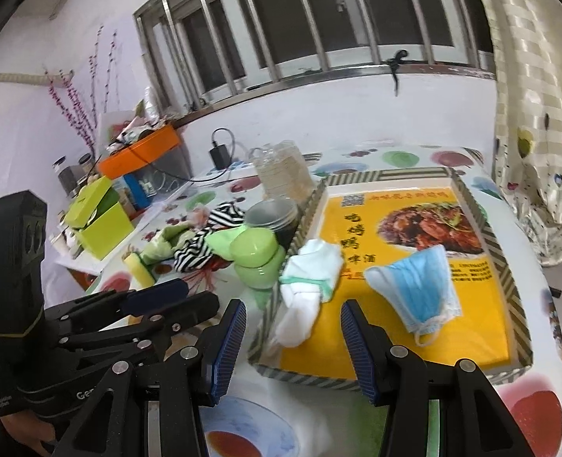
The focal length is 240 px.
[request] Could you estimate how far point column 477, row 199 is from the camera?
A: 276 millimeters
B: 469 millimeters
C: 795 millimeters
D: 163 millimeters
[reply] A
[request] Could you tell me how far apart point column 247, row 440 and point column 374, row 132 really are?
A: 663 millimeters
B: 403 millimeters
C: 245 millimeters
[reply] A
[request] Tell me which of point column 356, row 198 and point column 247, row 440 is more distant from the lens.
A: point column 356, row 198
B: point column 247, row 440
[reply] A
[request] Point column 399, row 230 — depth?
A: 279 millimeters
B: 411 millimeters
[reply] A
[request] distance from camera to point column 374, row 132?
A: 1014 millimeters
B: 566 millimeters
C: 316 millimeters
[reply] B
[request] How far are point column 399, row 230 and point column 356, row 198 from each other?
A: 73 millimeters
B: 47 millimeters
C: 113 millimeters
D: 174 millimeters
[reply] C
[request] Point column 180, row 313 — depth?
A: 69 millimeters
B: 130 millimeters
[reply] B
